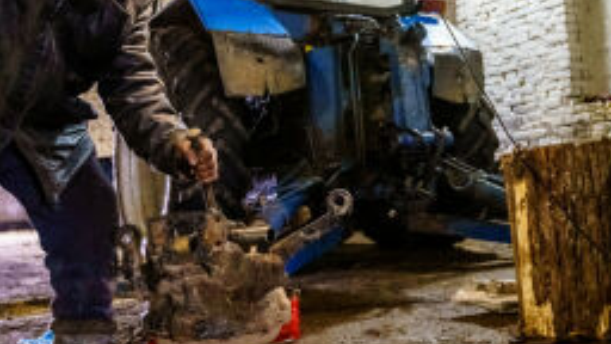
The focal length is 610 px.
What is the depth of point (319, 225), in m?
2.074
